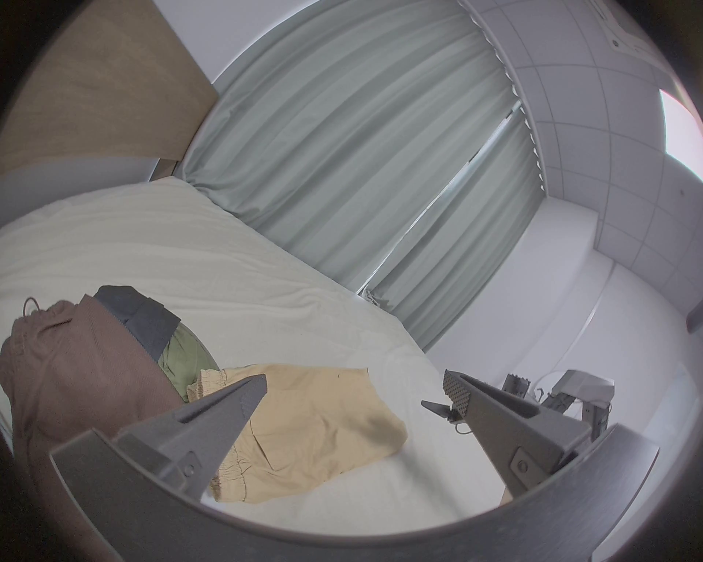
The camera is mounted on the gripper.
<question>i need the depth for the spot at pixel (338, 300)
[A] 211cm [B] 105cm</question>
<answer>B</answer>
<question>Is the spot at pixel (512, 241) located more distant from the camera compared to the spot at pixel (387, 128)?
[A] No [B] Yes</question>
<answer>B</answer>
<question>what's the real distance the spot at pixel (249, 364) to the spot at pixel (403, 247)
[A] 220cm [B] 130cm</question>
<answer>B</answer>
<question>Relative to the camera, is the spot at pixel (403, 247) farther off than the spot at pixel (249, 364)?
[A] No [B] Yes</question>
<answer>B</answer>
